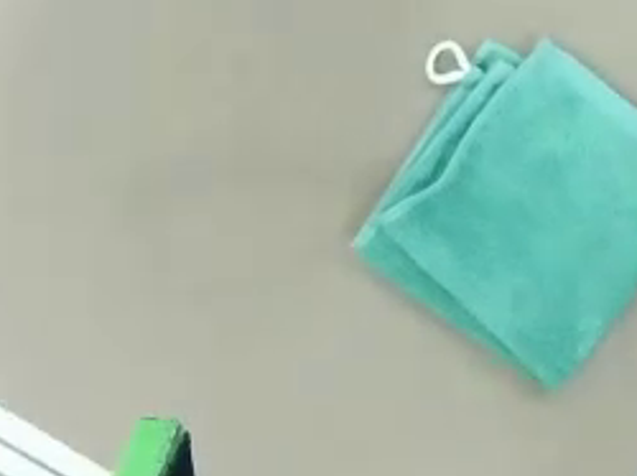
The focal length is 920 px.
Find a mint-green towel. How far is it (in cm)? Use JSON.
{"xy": [543, 194], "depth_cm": 61.1}
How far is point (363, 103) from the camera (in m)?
0.626
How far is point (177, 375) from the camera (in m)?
0.598
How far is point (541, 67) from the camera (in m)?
0.623
